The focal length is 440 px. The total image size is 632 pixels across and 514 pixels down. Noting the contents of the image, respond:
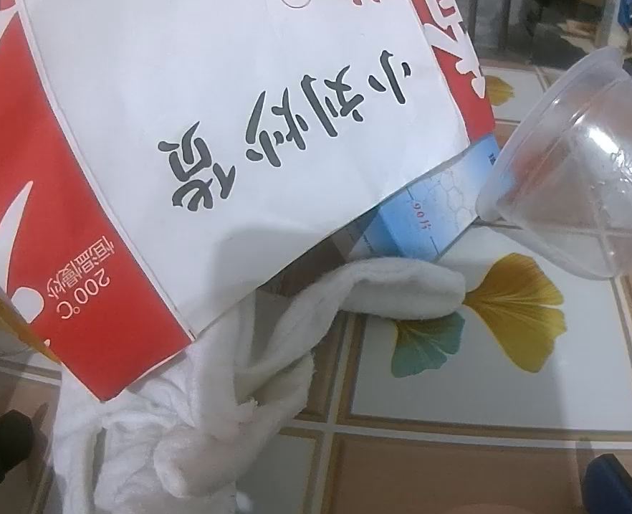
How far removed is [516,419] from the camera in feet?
0.387

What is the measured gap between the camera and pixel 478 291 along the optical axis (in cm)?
15.6

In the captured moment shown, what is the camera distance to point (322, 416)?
13.4cm

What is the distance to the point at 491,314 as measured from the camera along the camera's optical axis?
5.80 inches

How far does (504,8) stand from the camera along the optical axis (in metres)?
1.611

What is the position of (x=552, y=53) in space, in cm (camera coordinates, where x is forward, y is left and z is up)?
(64.5, -39.1, 39.0)

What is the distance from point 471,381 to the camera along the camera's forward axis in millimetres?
131

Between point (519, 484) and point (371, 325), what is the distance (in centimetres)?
7.5

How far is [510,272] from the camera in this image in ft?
0.521

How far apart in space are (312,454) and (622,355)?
0.112 meters

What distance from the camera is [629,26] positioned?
0.543m

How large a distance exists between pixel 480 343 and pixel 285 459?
76 millimetres

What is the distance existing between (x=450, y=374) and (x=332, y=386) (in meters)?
0.039

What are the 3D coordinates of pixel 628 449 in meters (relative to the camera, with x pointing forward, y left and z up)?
(0.100, -0.095, -0.056)

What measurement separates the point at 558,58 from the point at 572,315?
27.24 inches

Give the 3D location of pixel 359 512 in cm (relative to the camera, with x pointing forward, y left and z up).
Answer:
(10.9, -1.0, -7.2)

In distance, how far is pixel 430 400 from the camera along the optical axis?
0.130 metres
